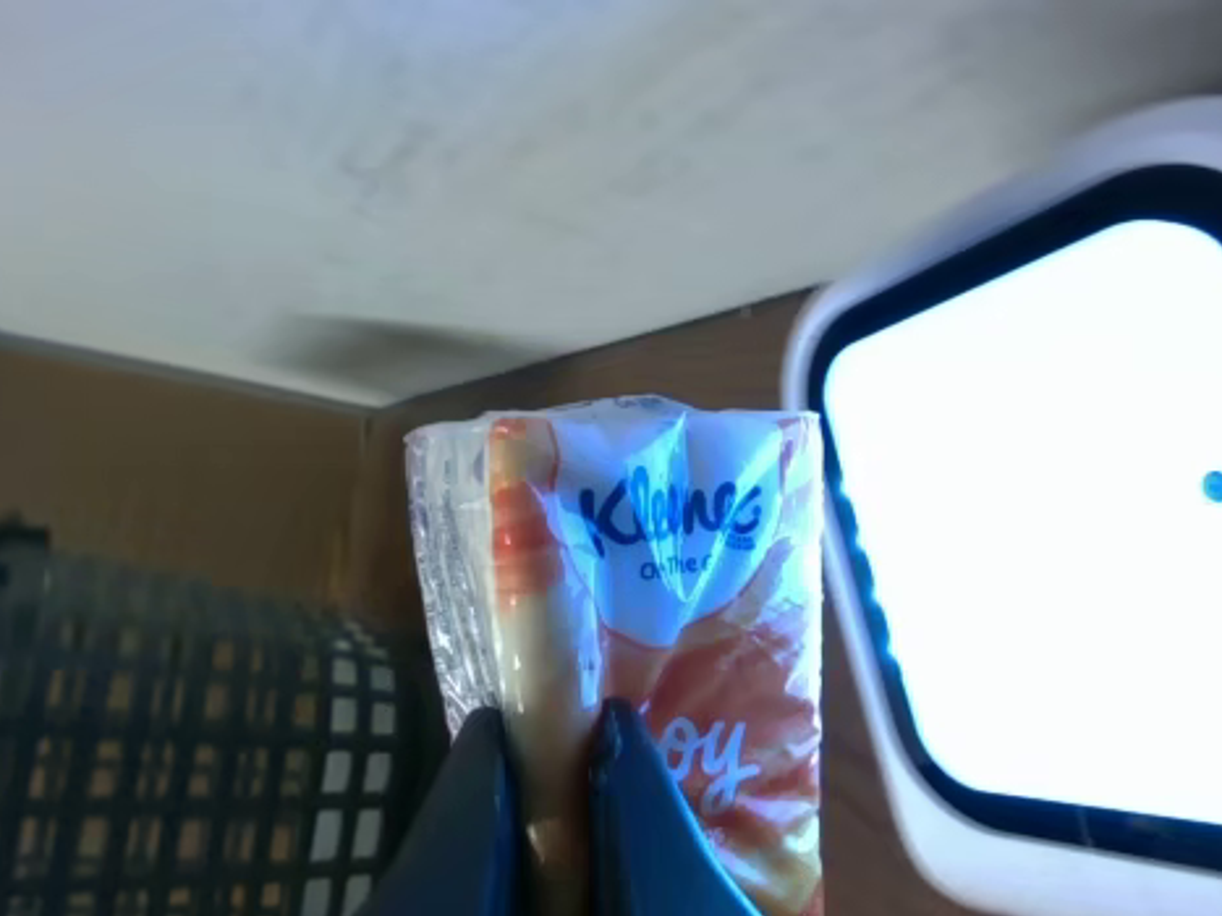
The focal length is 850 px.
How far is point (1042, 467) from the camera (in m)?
0.113
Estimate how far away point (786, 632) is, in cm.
9.2
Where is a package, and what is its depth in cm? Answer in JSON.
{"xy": [618, 514], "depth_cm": 8.5}
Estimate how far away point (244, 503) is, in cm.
84.8
